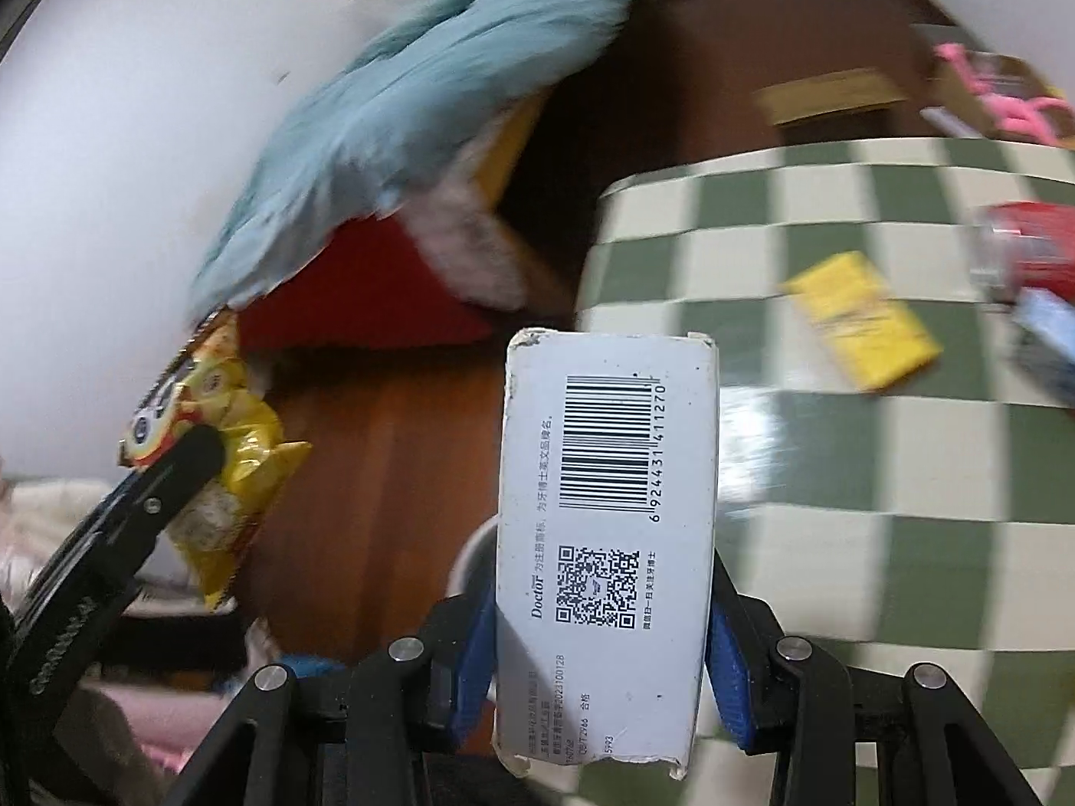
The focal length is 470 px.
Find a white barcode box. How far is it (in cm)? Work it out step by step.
Position in the image: (611, 530)
Opposite edges: (498, 547), (712, 557)
Apparent span = √((712 - 498)² + (557 - 547)²) = 214 px
True span ≈ 4.4 cm
Depth = focal length × true span / apparent span = 470 × 4.4 / 214 = 9.7 cm
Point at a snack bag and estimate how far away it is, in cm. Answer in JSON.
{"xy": [251, 463], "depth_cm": 13.3}
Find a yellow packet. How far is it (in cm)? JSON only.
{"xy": [863, 323], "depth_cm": 25.9}
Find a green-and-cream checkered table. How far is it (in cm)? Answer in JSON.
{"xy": [871, 568], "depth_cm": 22.5}
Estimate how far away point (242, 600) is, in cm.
133.1
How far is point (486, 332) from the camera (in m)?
0.960
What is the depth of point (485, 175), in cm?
68.5
